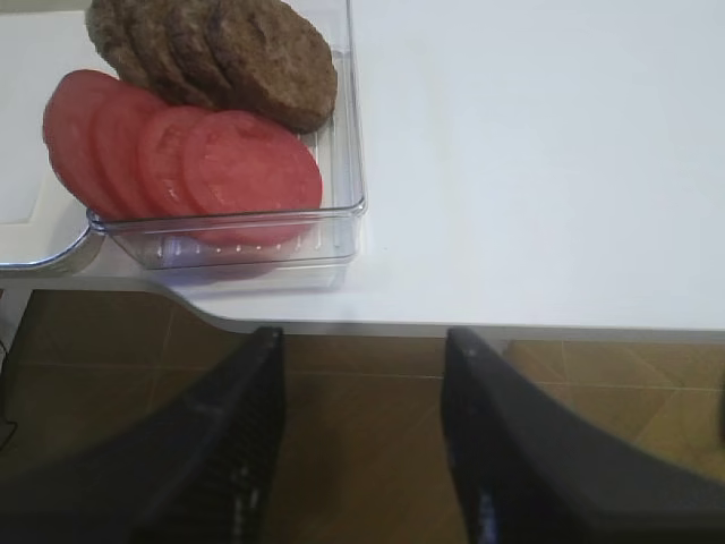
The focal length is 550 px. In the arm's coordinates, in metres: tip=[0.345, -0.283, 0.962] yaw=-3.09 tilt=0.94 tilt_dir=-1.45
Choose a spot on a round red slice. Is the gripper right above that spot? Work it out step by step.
Round red slice: pixel (164, 133)
Where the gripper would land: (389, 484)
Error right in the picture: about -0.112 m
Error up in the picture: about 0.163 m
Picture right, in the arm's axes = (cos(yaw), sin(yaw)) = (cos(-3.09), sin(-3.09)) = (-0.999, -0.052)
Picture up, in the arm's axes = (-sin(yaw), cos(yaw)) = (0.052, -0.999)
Move = error right * picture right + error up * picture up = -0.112 * (-0.999, -0.052) + 0.163 * (0.052, -0.999) = (0.120, -0.157) m
New position = tip + move = (0.345, -0.283) + (0.120, -0.157) = (0.465, -0.440) m
Distance to move = sqrt(0.120^2 + (-0.157)^2) = 0.198 m
Lined up (within 0.02 m)? 0.198 >= 0.02, so no
